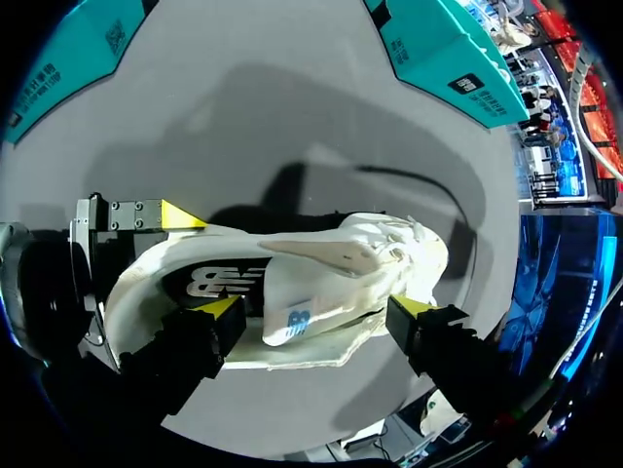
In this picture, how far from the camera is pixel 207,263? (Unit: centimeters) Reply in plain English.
It's roughly 12.3 cm from the lens.

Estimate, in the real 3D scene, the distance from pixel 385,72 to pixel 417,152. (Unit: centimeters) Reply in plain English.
approx 13.1 cm

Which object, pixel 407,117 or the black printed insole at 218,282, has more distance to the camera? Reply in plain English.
I think pixel 407,117.

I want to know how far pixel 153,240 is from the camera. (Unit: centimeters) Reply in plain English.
14.4 cm.

